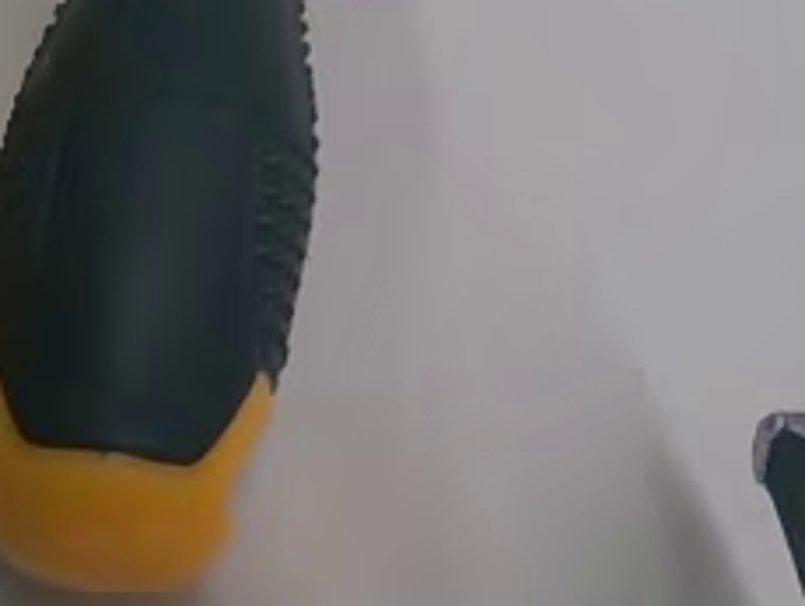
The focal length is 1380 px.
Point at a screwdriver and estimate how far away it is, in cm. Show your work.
Position in the image: (162, 152)
Edges: (56, 12), (305, 49)
Span in the image = √((305 − 56)² + (49 − 12)²) = 252 px
Actual span ≈ 1.9 cm
Depth = focal length × actual span ÷ span in the image = 1380 × 1.9 ÷ 252 = 10.4 cm
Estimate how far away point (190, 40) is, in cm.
10.2
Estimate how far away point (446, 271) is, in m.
0.118
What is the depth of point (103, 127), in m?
0.098
